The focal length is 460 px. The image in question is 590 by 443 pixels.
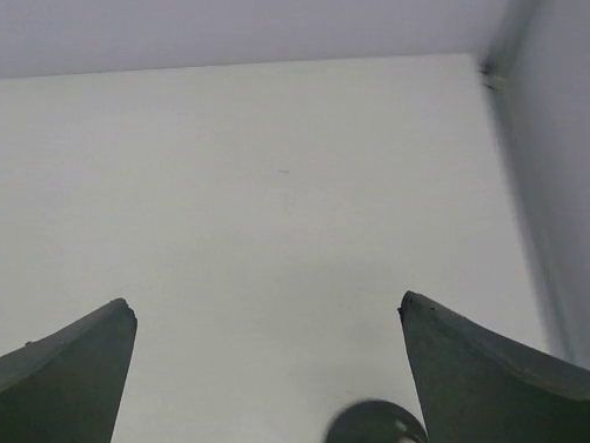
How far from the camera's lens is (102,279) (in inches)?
22.26

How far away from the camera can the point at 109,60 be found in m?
0.750

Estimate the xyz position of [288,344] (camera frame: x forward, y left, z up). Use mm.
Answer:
(514, 8, -140)

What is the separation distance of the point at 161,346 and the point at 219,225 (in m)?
0.170

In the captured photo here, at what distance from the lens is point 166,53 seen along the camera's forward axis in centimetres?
74.0

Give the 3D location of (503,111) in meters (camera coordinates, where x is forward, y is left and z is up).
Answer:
(0.691, -0.303, 0.160)

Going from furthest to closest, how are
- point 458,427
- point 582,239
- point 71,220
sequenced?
point 71,220, point 582,239, point 458,427

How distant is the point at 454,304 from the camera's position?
1.742 feet

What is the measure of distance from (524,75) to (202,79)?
0.480 meters

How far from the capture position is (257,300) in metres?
0.543

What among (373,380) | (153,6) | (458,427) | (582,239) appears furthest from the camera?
(153,6)

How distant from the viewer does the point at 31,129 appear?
69.6cm

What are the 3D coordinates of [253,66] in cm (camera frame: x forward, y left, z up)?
(73.8, 6.7, 24.4)

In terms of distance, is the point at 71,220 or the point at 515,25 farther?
the point at 515,25

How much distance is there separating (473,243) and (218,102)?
0.416m

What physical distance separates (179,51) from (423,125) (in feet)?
1.300

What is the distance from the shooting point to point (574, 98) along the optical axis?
0.567 metres

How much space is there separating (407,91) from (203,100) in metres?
0.305

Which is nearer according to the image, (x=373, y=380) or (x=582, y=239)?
(x=373, y=380)

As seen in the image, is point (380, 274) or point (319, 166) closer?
point (380, 274)

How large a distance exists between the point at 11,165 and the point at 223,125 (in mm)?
323

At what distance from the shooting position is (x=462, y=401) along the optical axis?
0.101 meters

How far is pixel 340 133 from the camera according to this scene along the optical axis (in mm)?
663
